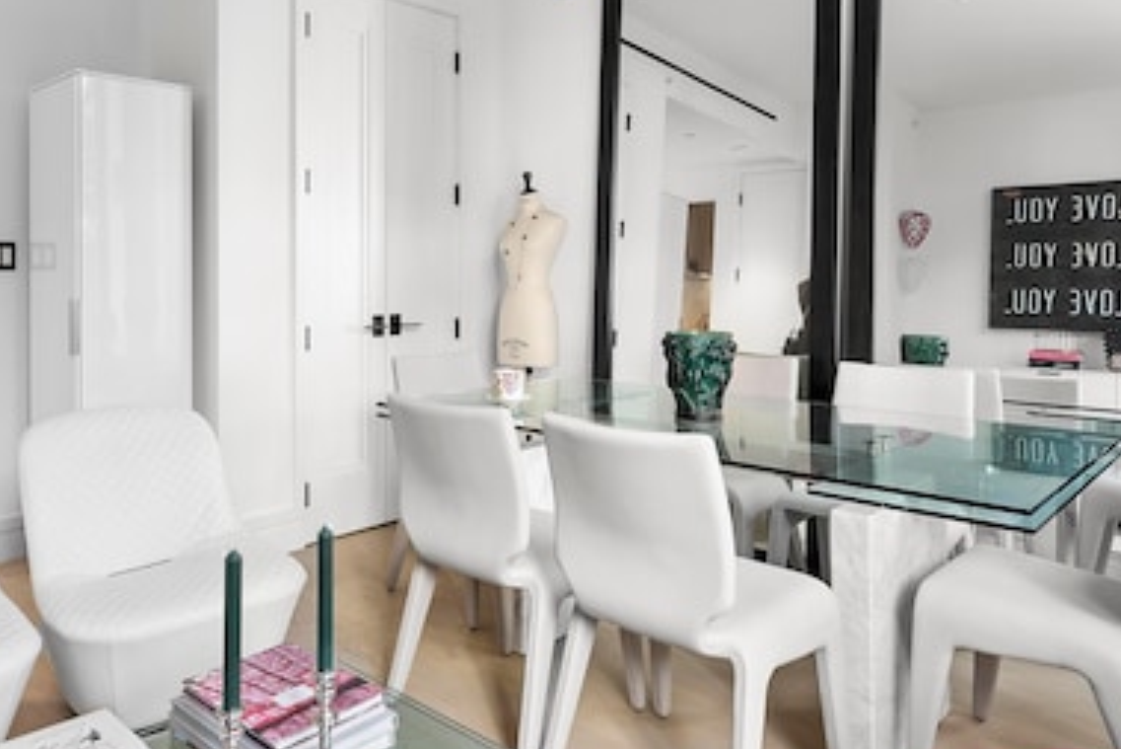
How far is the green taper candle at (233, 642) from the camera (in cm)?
98.1
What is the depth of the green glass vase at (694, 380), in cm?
269.3
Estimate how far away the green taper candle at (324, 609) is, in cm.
112.7
